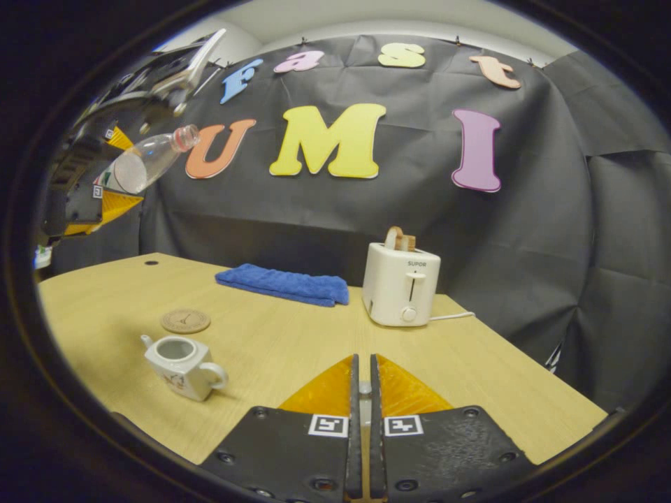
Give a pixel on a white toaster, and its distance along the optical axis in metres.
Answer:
(401, 283), 0.421 metres

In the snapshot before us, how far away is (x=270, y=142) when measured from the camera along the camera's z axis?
73.2 centimetres

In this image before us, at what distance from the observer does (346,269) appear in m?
0.720

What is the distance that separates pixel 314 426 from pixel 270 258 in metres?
0.741

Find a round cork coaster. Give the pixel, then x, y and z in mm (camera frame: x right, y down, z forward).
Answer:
(186, 321), at (-273, 130, 332)

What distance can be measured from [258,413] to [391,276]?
1.272 ft

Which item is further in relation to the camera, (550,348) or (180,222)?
(180,222)

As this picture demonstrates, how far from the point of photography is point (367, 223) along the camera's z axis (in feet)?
2.201

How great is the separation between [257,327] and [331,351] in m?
0.147

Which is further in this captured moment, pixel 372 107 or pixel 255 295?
pixel 372 107

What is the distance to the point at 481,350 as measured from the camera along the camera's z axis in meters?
0.318

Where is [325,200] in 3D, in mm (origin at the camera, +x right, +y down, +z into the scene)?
(-33, -177, 694)

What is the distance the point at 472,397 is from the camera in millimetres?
189

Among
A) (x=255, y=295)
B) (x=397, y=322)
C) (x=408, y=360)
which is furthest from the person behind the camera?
(x=255, y=295)

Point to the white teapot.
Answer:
(182, 363)

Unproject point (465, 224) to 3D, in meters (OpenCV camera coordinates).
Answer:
(0.374, -0.098, 0.596)

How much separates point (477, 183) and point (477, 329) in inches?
18.12

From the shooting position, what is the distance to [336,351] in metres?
0.327

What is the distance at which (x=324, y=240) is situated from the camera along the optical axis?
712 millimetres

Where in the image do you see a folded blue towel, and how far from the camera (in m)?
(284, 284), 0.622 m

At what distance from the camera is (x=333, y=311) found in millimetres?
502

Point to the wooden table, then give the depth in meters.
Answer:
(477, 363), 0.274 meters
